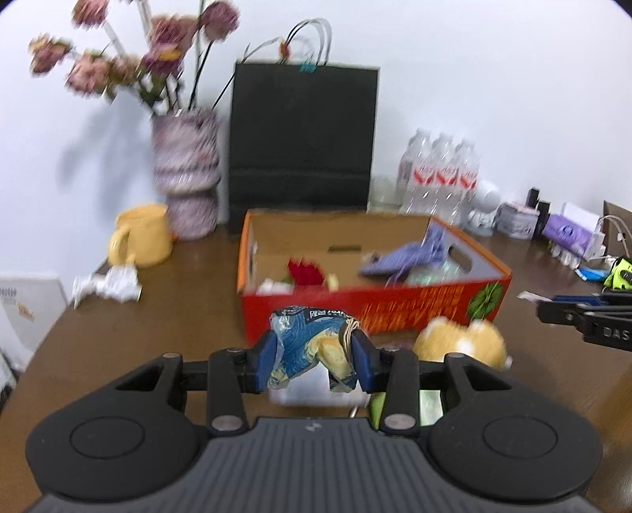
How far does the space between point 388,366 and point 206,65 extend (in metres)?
0.634

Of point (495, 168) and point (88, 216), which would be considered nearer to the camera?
point (88, 216)

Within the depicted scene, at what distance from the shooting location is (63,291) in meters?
0.659

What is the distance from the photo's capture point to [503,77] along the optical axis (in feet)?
1.756

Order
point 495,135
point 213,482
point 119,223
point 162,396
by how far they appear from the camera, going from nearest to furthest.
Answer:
1. point 213,482
2. point 162,396
3. point 119,223
4. point 495,135

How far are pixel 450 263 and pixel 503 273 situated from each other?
0.261 ft

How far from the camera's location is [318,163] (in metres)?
0.500

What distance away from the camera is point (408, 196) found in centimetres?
61.8

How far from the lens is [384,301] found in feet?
0.955

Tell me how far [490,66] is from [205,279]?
0.812 meters

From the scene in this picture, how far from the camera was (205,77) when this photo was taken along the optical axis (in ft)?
1.601

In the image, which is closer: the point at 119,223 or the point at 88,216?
the point at 119,223

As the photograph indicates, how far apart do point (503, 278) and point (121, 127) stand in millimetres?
765

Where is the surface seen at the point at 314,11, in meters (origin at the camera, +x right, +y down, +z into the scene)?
(0.001, -0.528, 0.444)

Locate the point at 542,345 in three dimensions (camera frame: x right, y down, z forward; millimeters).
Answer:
(308, 109, 299)

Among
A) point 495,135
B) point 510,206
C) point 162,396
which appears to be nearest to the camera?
point 162,396

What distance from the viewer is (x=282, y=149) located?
0.484 meters

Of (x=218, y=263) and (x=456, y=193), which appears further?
(x=456, y=193)

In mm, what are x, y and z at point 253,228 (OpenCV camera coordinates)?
(-98, -59, 468)

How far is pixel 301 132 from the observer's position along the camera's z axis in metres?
0.474

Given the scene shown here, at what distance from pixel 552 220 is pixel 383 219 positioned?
491 millimetres

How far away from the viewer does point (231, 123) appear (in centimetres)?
44.9

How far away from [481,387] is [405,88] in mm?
654
